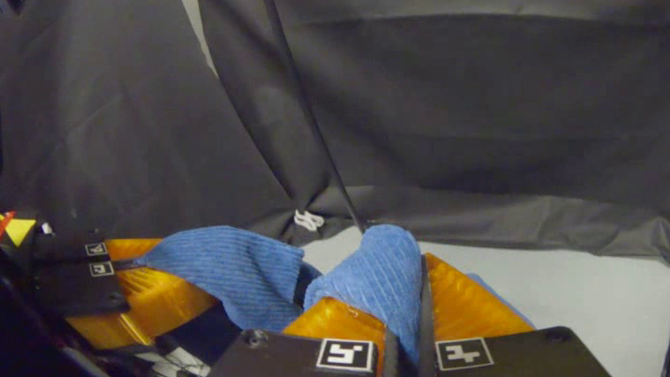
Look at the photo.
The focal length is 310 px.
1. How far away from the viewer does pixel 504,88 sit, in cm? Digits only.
53.6
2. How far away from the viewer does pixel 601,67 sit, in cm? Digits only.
38.1
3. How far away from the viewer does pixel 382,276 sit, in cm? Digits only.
11.7
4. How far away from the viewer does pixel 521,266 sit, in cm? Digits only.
82.5
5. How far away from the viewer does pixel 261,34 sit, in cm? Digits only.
66.2
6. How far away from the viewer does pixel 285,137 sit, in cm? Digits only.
99.7
